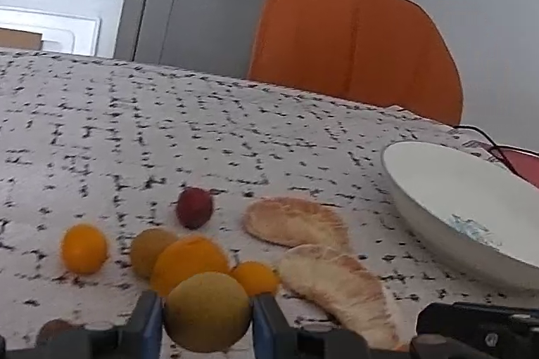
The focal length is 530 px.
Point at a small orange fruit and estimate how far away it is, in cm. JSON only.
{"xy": [84, 245], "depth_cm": 25.0}
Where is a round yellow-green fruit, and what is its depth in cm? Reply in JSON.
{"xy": [209, 305], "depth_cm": 14.5}
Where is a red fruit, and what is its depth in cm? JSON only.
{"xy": [193, 207], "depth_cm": 31.3}
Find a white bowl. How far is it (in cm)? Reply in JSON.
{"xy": [471, 210], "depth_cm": 43.3}
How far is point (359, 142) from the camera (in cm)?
52.9
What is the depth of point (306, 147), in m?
0.47
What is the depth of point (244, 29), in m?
1.85
